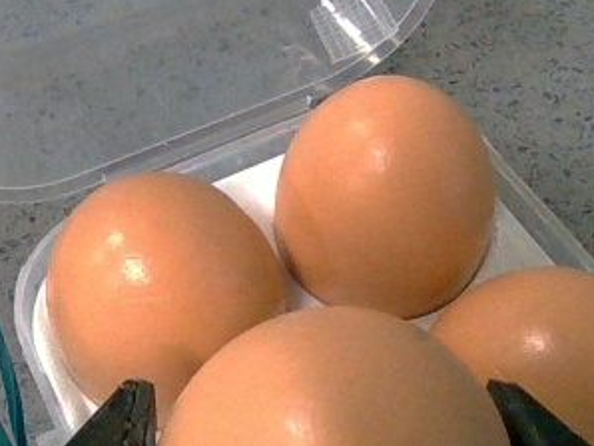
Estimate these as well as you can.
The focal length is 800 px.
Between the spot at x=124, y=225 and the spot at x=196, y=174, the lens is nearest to the spot at x=124, y=225.
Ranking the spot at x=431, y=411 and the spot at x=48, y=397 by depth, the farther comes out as the spot at x=48, y=397.
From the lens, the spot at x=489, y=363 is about 123 mm away.
